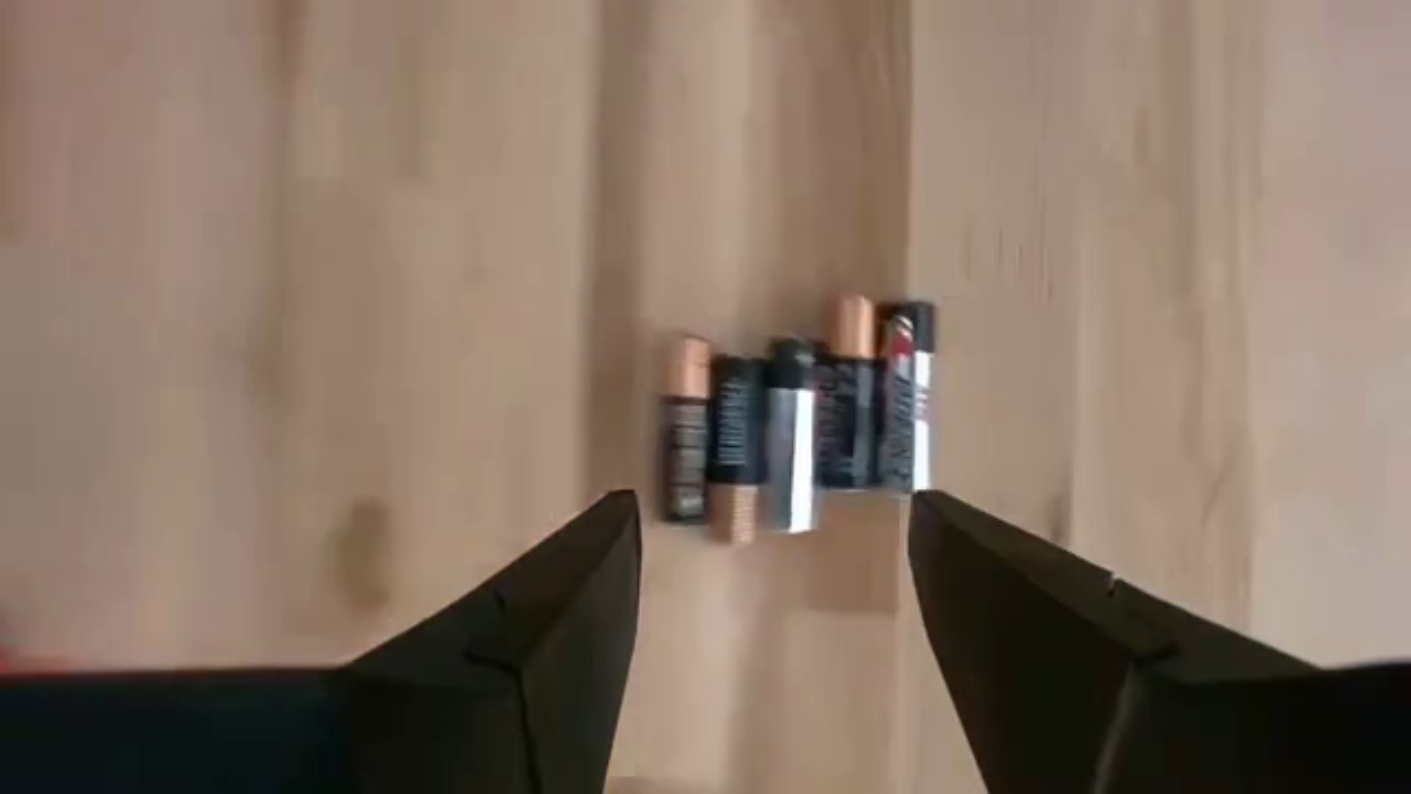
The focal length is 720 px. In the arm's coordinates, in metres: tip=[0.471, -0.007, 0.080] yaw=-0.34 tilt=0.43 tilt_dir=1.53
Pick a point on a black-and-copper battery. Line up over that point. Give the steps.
Black-and-copper battery: at (737, 373)
Where the gripper would land: (799, 489)
Offset right in the picture ≈ -0.015 m
Offset up in the picture ≈ 0.029 m
Picture right, in the arm's axes = (cos(yaw), sin(yaw)) = (cos(-0.34), sin(-0.34)) = (0.943, -0.333)
Picture up, in the arm's axes = (-sin(yaw), cos(yaw)) = (0.333, 0.943)
Move = offset right × picture right + offset up × picture up = -0.015 × (0.943, -0.333) + 0.029 × (0.333, 0.943) = (-0.004, 0.032) m
Target = tip + move = (0.471, -0.007) + (-0.004, 0.032) = (0.467, 0.025) m
Distance to move = √((-0.004)² + 0.032²) = 0.032 m
Already lined up (within 0.02 m)? 0.032 ≥ 0.02, so no
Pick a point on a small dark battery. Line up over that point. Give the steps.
Small dark battery: at (849, 356)
Where the gripper would land: (799, 489)
Offset right in the picture ≈ 0.012 m
Offset up in the picture ≈ 0.033 m
Picture right, in the arm's axes = (cos(yaw), sin(yaw)) = (cos(-0.34), sin(-0.34)) = (0.943, -0.333)
Picture up, in the arm's axes = (-sin(yaw), cos(yaw)) = (0.333, 0.943)
Move = offset right × picture right + offset up × picture up = 0.012 × (0.943, -0.333) + 0.033 × (0.333, 0.943) = (0.022, 0.027) m
Target = tip + move = (0.471, -0.007) + (0.022, 0.027) = (0.493, 0.020) m
Distance to move = √(0.022² + 0.027²) = 0.035 m
Already lined up (within 0.02 m)? 0.035 ≥ 0.02, so no
